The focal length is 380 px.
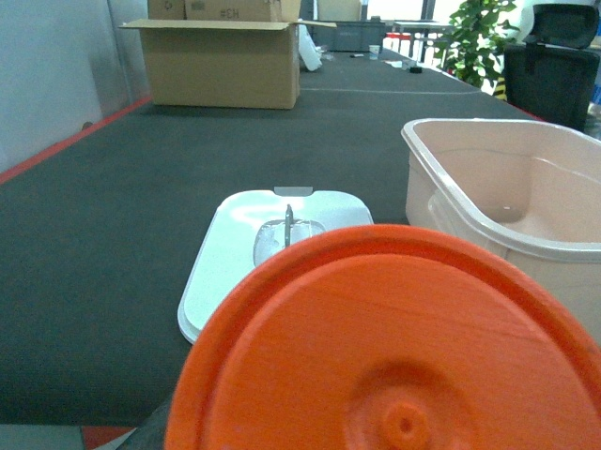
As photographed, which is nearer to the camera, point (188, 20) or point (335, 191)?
point (335, 191)

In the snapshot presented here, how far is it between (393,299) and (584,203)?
1.677 feet

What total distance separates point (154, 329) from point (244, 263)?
13.0 centimetres

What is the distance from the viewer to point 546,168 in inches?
20.71

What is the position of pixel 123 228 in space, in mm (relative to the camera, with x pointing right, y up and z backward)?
(-272, 8, -562)

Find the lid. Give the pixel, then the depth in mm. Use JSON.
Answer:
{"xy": [273, 233], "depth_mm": 534}

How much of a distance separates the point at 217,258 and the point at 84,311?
15.6cm

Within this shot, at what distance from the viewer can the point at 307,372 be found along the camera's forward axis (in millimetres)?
70

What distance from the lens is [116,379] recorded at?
1.168 feet

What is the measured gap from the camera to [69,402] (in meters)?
0.35

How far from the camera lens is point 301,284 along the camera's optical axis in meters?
0.07

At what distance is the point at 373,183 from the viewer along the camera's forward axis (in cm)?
71.8

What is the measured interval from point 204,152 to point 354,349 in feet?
2.77

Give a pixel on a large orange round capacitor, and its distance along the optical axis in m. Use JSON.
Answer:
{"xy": [394, 348], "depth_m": 0.071}

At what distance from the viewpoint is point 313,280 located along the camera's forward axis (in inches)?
2.97

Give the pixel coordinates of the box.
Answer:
(498, 215)

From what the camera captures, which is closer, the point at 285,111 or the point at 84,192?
the point at 84,192

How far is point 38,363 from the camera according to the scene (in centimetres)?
35.5

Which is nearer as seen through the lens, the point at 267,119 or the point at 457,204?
the point at 457,204

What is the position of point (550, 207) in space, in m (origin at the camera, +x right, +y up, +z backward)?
(0.341, 0.036, -0.518)
